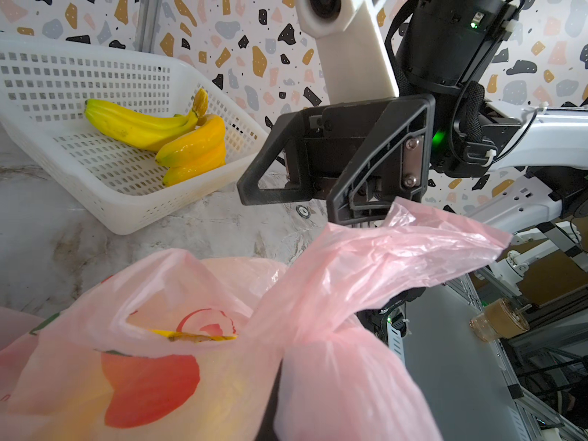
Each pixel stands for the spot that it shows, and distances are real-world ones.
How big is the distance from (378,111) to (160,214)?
0.31 m

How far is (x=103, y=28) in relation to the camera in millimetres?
565

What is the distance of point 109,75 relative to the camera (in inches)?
16.00

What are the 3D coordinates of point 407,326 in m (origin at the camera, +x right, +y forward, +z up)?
(0.254, 0.542, -0.223)

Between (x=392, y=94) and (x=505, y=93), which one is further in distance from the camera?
(x=505, y=93)

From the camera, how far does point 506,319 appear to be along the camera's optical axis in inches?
25.42

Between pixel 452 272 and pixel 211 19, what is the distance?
0.76m

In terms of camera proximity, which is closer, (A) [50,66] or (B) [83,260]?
(B) [83,260]

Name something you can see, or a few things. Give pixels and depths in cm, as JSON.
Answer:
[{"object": "table", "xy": [7, 229], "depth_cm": 26.9}]

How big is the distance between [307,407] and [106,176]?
425 mm

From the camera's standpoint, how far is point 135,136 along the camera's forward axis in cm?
41.1

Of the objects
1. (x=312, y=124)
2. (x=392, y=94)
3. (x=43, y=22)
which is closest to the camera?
(x=392, y=94)

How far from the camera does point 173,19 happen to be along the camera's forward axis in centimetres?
63.9

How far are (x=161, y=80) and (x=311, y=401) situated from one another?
1.892 ft

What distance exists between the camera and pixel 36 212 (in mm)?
295

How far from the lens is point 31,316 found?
0.23m

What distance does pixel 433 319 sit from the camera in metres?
0.62

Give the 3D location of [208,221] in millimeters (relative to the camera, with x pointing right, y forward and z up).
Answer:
(-146, 427, -3)
